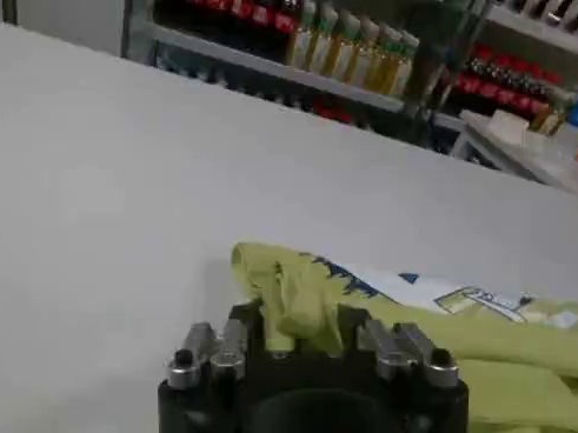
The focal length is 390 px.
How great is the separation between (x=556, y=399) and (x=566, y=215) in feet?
1.67

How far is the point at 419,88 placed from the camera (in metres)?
1.31

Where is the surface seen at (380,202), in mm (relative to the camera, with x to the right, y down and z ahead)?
(102, -15, 436)

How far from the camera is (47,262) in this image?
21.9cm

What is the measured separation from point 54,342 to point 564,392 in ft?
0.91

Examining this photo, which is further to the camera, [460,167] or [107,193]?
[460,167]

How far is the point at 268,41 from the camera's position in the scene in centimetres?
128.6

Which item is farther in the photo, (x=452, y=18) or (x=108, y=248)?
(x=452, y=18)

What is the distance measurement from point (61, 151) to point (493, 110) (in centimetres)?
152.2

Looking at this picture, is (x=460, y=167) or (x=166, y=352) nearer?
(x=166, y=352)

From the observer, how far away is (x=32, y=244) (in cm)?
22.7

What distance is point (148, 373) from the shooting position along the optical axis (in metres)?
0.18

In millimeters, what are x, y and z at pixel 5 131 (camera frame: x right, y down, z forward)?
(-241, -72, 320)

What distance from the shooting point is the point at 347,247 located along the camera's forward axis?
33.6 cm

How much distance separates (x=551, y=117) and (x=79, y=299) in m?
1.73

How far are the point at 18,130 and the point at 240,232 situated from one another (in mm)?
217

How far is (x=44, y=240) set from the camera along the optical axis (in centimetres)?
23.2

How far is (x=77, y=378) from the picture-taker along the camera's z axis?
6.69 inches

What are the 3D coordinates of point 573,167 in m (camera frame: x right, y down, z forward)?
(0.741, -0.127, 1.029)

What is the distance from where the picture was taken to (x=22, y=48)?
1.611 ft

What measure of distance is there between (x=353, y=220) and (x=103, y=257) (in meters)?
0.23

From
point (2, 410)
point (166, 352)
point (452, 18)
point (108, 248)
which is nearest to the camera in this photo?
point (2, 410)

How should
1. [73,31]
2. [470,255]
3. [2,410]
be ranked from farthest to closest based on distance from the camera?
[73,31] → [470,255] → [2,410]
